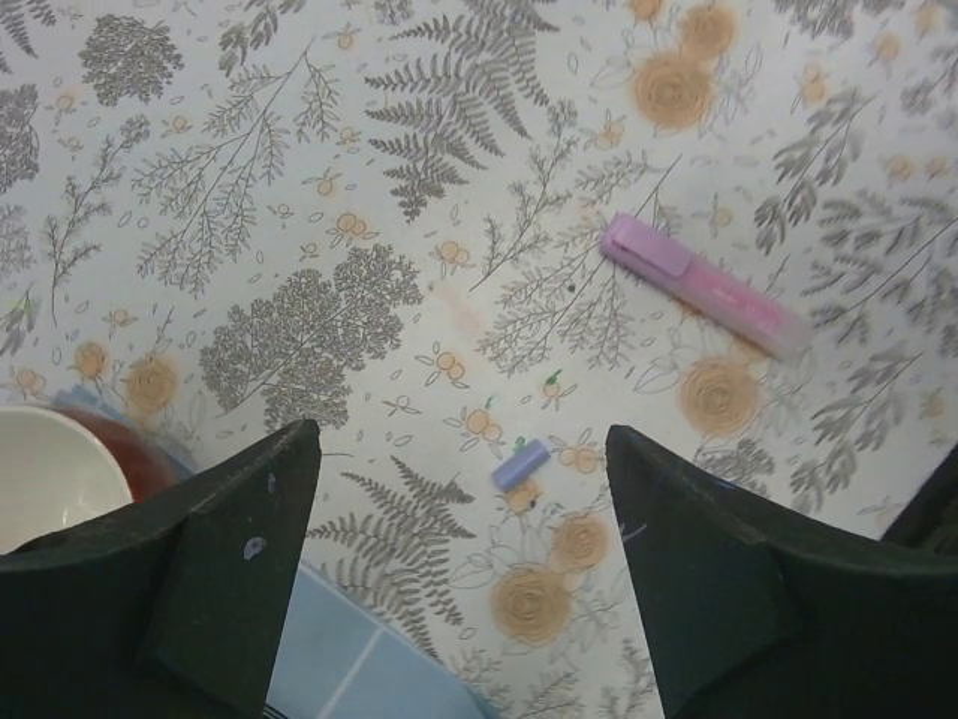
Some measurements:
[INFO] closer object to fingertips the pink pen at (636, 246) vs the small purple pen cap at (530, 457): small purple pen cap
